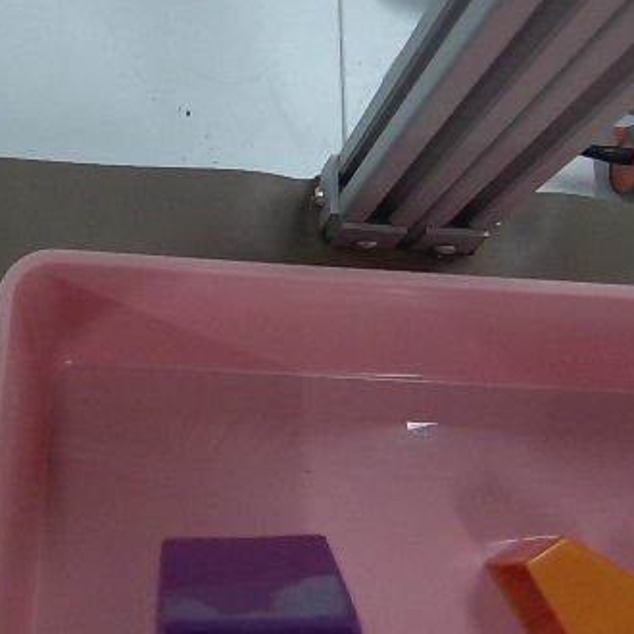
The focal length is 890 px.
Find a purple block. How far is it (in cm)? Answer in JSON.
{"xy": [258, 623], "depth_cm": 14.1}
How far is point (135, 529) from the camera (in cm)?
32.3
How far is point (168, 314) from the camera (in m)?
0.29
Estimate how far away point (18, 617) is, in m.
0.29
